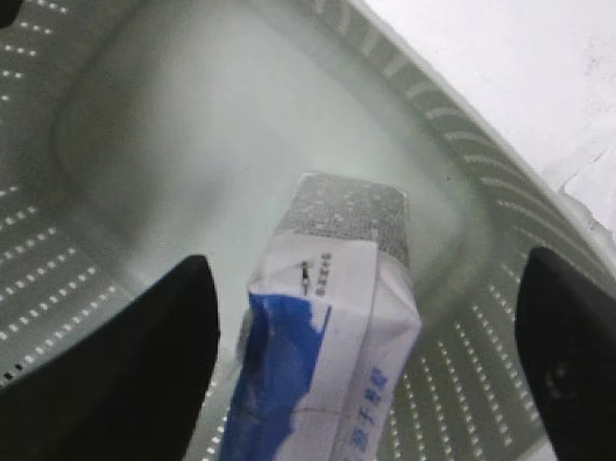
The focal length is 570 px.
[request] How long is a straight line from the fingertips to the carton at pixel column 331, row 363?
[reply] 1.5 centimetres.
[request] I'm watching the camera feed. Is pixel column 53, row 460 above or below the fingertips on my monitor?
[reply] Below.
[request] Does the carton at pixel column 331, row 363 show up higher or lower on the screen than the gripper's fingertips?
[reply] Lower.
